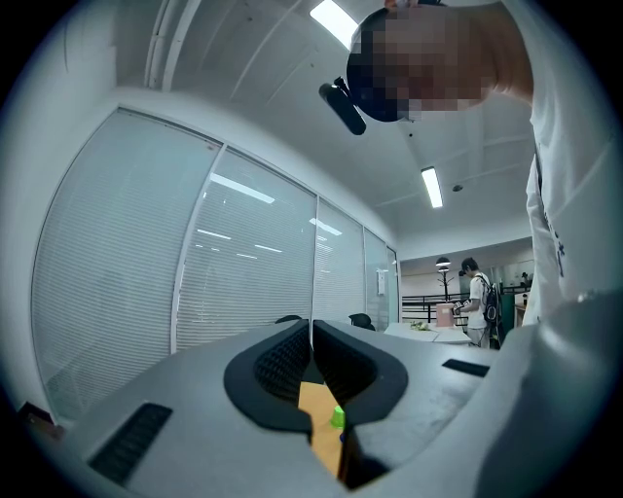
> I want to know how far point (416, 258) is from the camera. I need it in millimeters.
Approximately 3411 mm.
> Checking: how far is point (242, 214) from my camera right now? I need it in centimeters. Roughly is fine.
It's 105 cm away.
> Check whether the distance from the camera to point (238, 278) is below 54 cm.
no
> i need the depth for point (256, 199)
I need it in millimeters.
It's about 1141 mm away.
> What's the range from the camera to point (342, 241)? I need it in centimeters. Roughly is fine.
188 cm from the camera.
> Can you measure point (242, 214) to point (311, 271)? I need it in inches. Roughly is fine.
Estimated: 32 in.
